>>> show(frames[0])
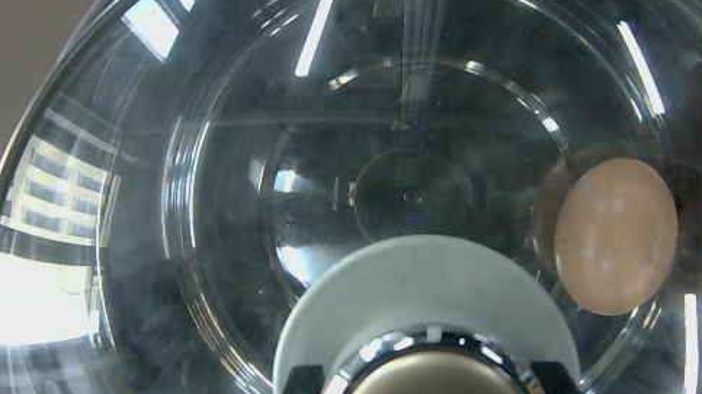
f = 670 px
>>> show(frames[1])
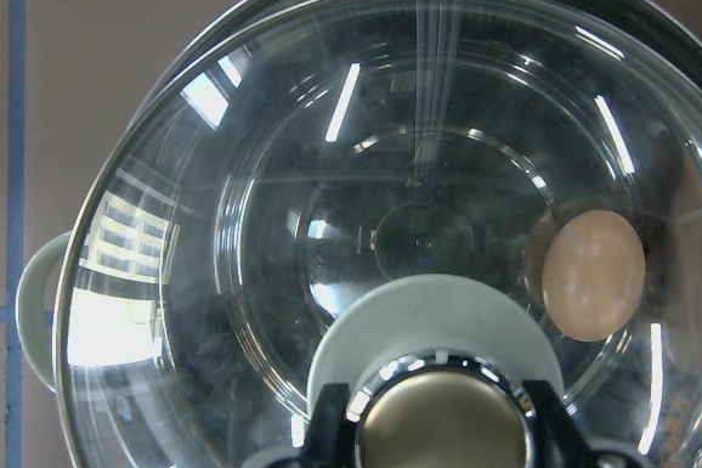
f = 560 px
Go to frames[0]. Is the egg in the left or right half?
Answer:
right
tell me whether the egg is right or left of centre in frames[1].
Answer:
right
